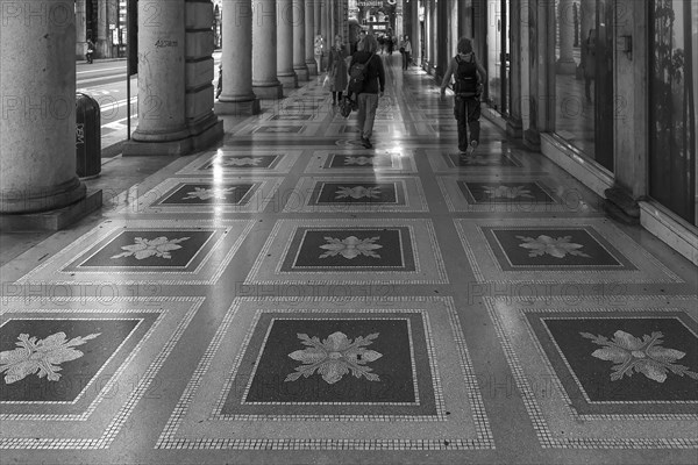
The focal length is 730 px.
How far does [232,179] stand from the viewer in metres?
8.80

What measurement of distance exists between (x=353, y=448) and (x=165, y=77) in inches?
339

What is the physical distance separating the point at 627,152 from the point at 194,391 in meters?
4.83

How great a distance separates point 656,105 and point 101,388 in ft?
16.2

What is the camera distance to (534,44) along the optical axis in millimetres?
10398

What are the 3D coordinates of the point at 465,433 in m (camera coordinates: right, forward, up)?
(0.49, 3.04, -0.83)

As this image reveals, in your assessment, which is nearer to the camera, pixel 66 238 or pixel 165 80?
pixel 66 238

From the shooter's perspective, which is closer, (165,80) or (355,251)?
(355,251)

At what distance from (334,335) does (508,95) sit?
965 cm

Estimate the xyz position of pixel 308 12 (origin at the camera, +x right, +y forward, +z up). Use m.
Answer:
(-1.78, 32.62, 9.80)

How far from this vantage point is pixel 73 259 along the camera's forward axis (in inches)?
219

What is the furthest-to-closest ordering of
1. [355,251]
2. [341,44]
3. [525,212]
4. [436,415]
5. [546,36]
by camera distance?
[341,44], [546,36], [525,212], [355,251], [436,415]

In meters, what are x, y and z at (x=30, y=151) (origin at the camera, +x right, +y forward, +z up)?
(-2.74, 6.31, 0.70)

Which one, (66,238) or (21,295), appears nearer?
(21,295)

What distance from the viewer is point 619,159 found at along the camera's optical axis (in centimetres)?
692

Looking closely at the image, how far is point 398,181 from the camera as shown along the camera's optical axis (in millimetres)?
8547

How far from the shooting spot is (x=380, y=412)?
3219 millimetres

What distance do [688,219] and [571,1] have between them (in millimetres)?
4351

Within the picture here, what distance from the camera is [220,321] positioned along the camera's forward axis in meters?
4.32

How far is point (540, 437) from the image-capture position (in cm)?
300

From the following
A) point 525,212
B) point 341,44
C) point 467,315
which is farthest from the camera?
point 341,44

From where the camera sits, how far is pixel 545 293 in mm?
4730

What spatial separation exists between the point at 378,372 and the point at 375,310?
88 cm
